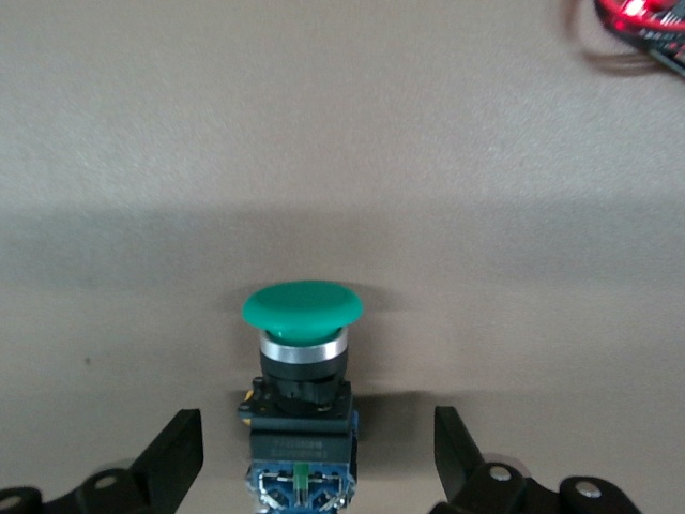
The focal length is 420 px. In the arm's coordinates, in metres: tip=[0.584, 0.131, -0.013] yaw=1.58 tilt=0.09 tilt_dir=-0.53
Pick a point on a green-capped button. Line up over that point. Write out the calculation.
Green-capped button: pixel (303, 313)
Going straight down, the gripper lands at: (319, 418)
Error right in the picture ≈ -0.001 m
Error up in the picture ≈ 0.051 m
Picture right, in the arm's axes = (cos(yaw), sin(yaw)) = (cos(1.58), sin(1.58)) = (-0.009, 1.000)
Picture up, in the arm's axes = (-sin(yaw), cos(yaw)) = (-1.000, -0.009)
Move = error right × picture right + error up × picture up = -0.001 × (-0.009, 1.000) + 0.051 × (-1.000, -0.009) = (-0.051, -0.001) m
New position = tip + move = (0.584, 0.131) + (-0.051, -0.001) = (0.533, 0.130) m
Distance to move = √((-0.051)² + (-0.001)²) = 0.051 m
Lined up before the move (within 0.02 m)? 0.051 ≥ 0.02, so no
